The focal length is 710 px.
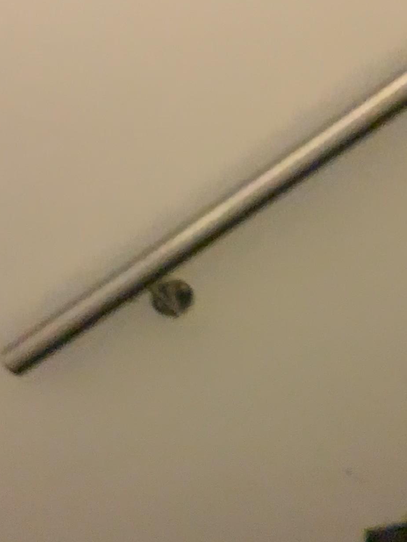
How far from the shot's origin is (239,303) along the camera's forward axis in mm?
1050

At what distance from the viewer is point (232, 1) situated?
86 centimetres

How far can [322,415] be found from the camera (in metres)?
1.18

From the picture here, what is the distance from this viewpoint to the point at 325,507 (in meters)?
1.29

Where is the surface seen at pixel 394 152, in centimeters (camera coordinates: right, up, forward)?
(27, 17, 98)

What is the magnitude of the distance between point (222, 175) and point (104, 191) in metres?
0.16

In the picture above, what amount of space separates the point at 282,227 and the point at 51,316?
1.12ft

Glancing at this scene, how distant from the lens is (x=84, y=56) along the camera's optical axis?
86 cm

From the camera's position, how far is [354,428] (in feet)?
3.97

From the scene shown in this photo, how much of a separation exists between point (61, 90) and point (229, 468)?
26.5 inches

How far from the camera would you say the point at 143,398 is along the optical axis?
1.10m

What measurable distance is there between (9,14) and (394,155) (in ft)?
1.74

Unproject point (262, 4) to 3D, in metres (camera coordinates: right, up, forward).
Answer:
(0.07, 0.32, 0.86)

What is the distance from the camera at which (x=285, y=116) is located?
36.9 inches

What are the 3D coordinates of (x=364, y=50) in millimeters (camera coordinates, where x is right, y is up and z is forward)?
(209, 287, 918)

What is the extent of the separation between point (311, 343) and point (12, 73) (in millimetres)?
582

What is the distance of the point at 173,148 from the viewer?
0.93 m
